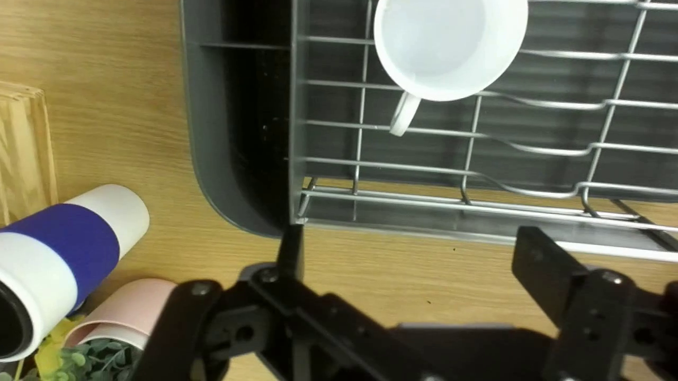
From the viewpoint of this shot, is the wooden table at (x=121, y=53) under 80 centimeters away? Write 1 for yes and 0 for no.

1

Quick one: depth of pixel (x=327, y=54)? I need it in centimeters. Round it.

29 centimeters

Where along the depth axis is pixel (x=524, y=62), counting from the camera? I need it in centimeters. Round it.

28 centimeters

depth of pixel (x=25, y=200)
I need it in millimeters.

381 millimeters

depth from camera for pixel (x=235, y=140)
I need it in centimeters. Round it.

26 centimeters

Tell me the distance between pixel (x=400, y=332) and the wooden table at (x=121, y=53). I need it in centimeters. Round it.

37 centimeters

